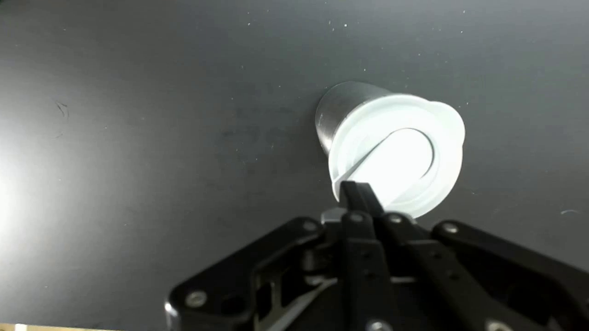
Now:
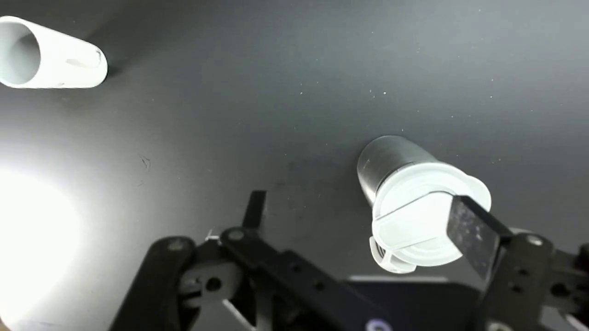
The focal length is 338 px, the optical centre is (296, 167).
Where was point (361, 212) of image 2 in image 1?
[318, 165]
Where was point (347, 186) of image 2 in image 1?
[304, 135]
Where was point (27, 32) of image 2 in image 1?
out of view
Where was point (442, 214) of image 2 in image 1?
[412, 156]
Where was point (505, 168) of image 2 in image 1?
[472, 114]
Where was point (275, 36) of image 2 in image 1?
out of view
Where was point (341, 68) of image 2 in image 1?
out of view
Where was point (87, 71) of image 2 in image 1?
out of view
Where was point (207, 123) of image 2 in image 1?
[136, 61]
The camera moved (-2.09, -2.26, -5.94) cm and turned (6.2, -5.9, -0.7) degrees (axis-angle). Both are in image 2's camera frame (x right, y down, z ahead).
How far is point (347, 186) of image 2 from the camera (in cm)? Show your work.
In image 1: (304, 135)
Lens distortion: small
Corrected for the turn = (304, 135) rotated by (-6.2, 5.9, 0.7) degrees = (339, 172)
Shift in y = 172 - 186 = -14 px
Pixels from centre = 172 - 167 = 5 px
Depth = (focal length * move down - pixels from centre * move ahead) / shift = (338 * (-2.26) - 5 * (-5.94)) / (-14) = (-763.88 - (-29.7)) / (-14) = -734.18 / (-14) = 52.4 cm
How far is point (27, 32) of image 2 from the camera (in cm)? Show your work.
In image 1: out of view, so can't triangulate
Estimated depth ≈ 45.7 cm
